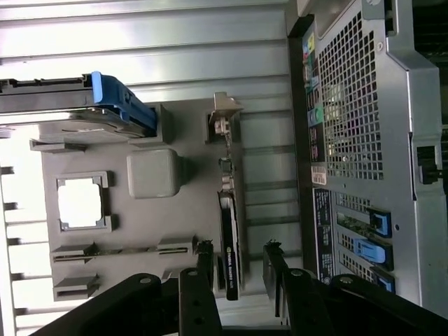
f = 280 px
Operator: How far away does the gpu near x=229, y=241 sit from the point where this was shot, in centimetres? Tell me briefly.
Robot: The distance from the camera to the gpu near x=229, y=241 is 22.9 centimetres.
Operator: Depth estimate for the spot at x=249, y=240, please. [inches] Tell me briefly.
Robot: The spot at x=249, y=240 has a depth from the camera of 12.2 inches.
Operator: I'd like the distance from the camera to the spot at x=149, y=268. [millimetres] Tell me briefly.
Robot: From where the picture was taken, the spot at x=149, y=268 is about 303 millimetres away.
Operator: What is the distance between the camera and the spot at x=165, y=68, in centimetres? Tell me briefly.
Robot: The camera is separated from the spot at x=165, y=68 by 30.5 centimetres.
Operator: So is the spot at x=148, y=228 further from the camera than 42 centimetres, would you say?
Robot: No
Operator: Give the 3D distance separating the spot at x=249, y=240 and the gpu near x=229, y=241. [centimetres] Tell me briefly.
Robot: The spot at x=249, y=240 and the gpu near x=229, y=241 are 8.8 centimetres apart.
